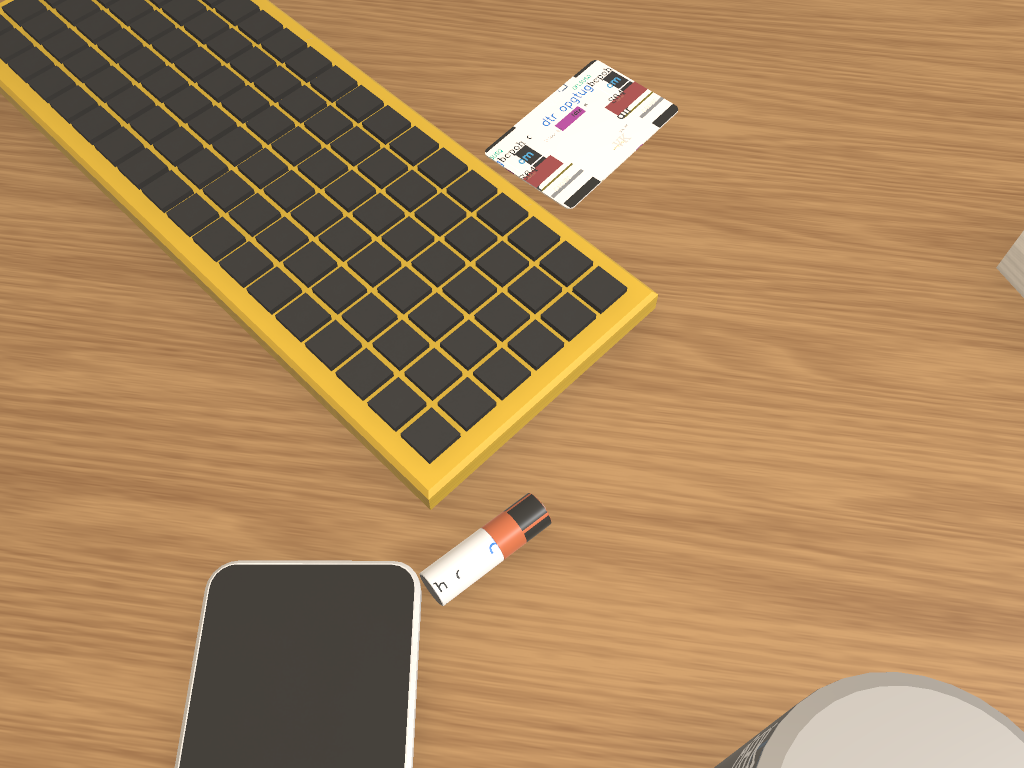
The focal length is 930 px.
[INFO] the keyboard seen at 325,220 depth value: 15.8 in
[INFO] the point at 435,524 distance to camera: 13.8 in
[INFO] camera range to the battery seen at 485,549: 13.0 in
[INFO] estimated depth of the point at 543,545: 13.6 in
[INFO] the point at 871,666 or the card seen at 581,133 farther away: the card seen at 581,133
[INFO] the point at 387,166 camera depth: 16.4 in
